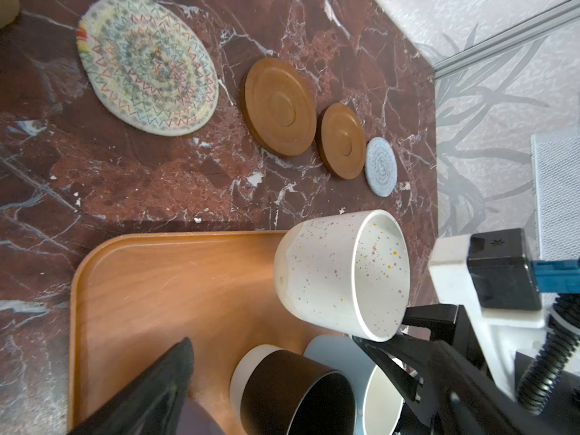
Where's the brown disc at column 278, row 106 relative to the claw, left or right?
I'd say left.

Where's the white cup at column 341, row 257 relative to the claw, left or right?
I'd say right.

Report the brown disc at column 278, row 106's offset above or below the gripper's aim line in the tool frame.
Go 6.6 cm up.

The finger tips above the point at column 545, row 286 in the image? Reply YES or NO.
NO.

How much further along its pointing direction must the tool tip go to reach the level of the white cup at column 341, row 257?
7.8 cm from the fingertips.

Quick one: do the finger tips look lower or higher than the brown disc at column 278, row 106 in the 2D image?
The finger tips are lower in the 2D image.

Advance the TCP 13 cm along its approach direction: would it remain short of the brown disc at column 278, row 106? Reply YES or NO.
YES.

